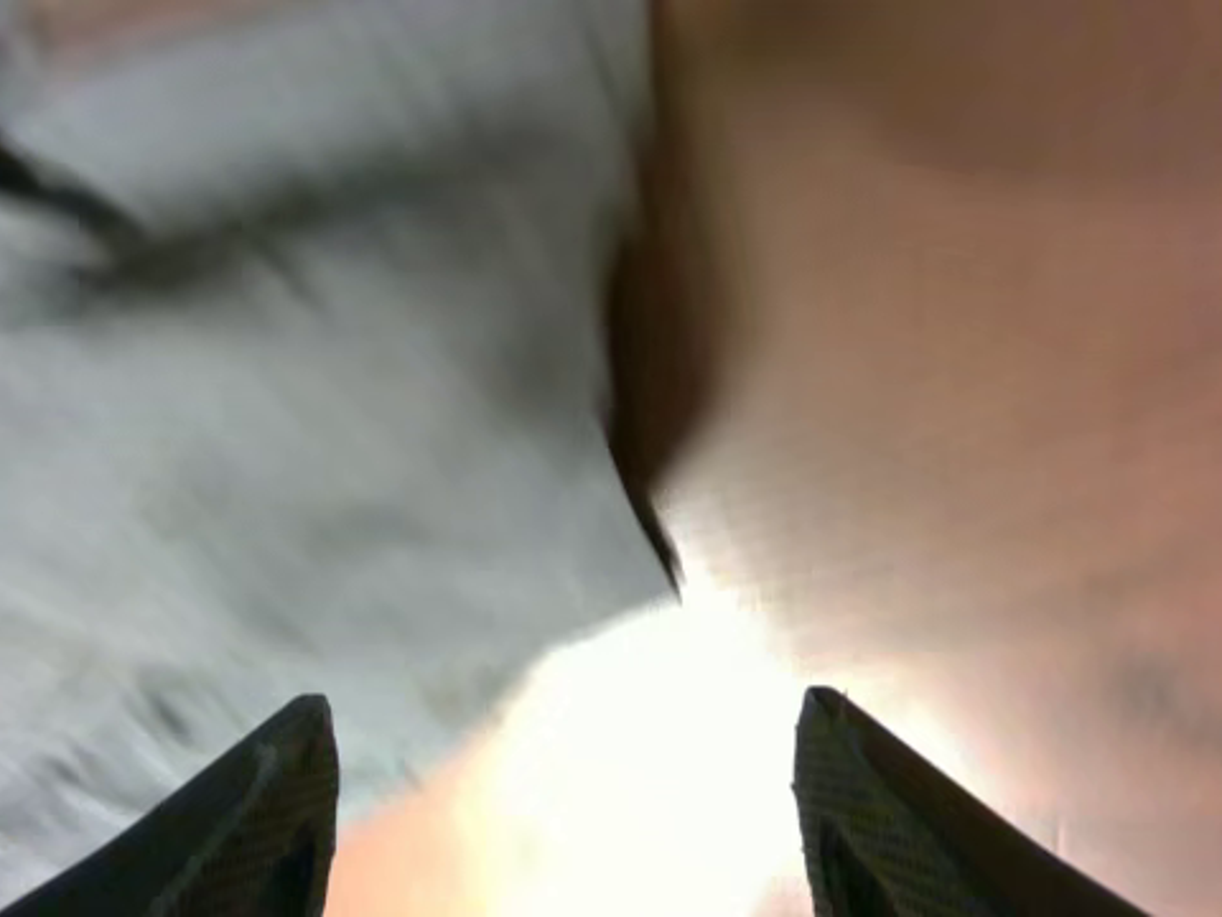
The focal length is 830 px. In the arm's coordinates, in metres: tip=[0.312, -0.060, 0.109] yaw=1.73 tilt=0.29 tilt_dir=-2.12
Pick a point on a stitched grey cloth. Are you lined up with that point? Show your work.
Stitched grey cloth: at (197, 492)
Going straight down, the gripper lands at: (667, 482)
Error right in the picture ≈ -0.138 m
Error up in the picture ≈ -0.014 m
Picture right, in the arm's axes = (cos(yaw), sin(yaw)) = (cos(1.73), sin(1.73)) = (-0.159, 0.987)
Picture up, in the arm's axes = (-sin(yaw), cos(yaw)) = (-0.987, -0.159)
Move = error right × picture right + error up × picture up = -0.138 × (-0.159, 0.987) + (-0.014) × (-0.987, -0.159) = (0.036, -0.134) m
Target = tip + move = (0.312, -0.060) + (0.036, -0.134) = (0.348, -0.194) m
Length of the move = √(0.036² + (-0.134)²) = 0.139 m
Lined up (within 0.02 m)? 0.139 ≥ 0.02, so no
